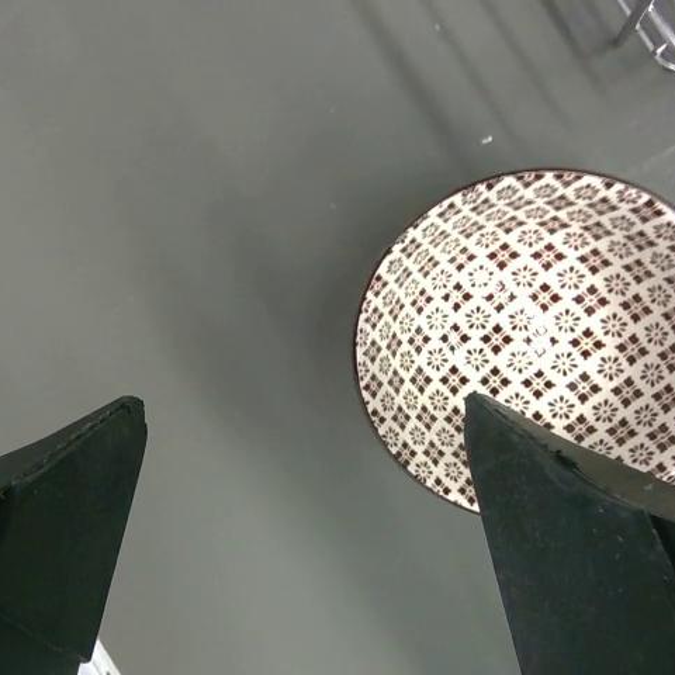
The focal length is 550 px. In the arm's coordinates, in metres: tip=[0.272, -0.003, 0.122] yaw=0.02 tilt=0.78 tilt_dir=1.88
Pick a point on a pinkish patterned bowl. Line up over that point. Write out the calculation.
Pinkish patterned bowl: at (558, 294)
Going straight down, the gripper lands at: (367, 351)
Offset right in the image ≈ 0.077 m
Offset up in the image ≈ 0.026 m
Image right, in the arm's axes = (cos(yaw), sin(yaw)) = (cos(0.02), sin(0.02)) = (1.000, 0.020)
Image up, in the arm's axes = (-sin(yaw), cos(yaw)) = (-0.020, 1.000)
Move = offset right · image right + offset up · image up = 0.077 · (1.000, 0.020) + 0.026 · (-0.020, 1.000) = (0.076, 0.028) m
Goal = tip + move = (0.272, -0.003) + (0.076, 0.028) = (0.348, 0.025) m
Length of the move = √(0.076² + 0.028²) = 0.081 m
Lined up before moving (within 0.02 m)? 0.081 ≥ 0.02, so no
